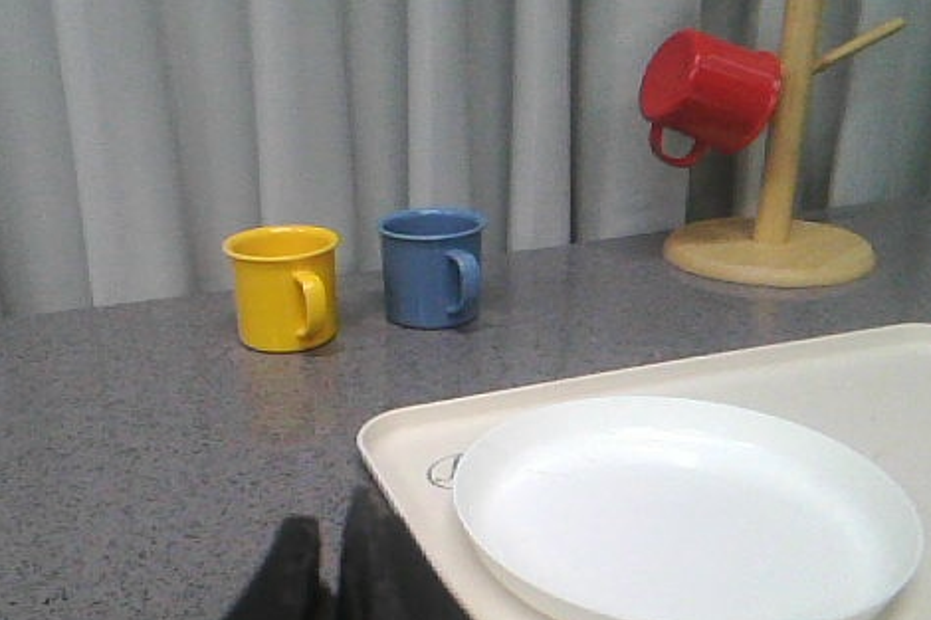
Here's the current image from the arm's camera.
Query: In photo terms, if a rope tied to the red mug is pulled leftwards, does the red mug move toward the centre or away from the centre?
Result: Toward the centre.
Query: If the wooden mug tree were pushed directly toward the centre of the photo, which way would it move in the image, left or right?
Result: Left.
Query: Would taping a card over the left half of the image leave the wooden mug tree mostly uncovered?
Result: Yes.
